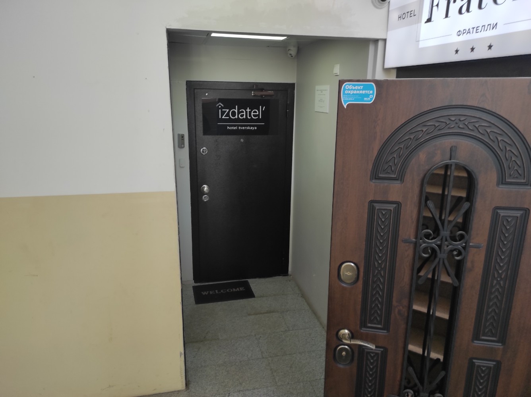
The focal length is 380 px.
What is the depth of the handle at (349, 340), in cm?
156.5
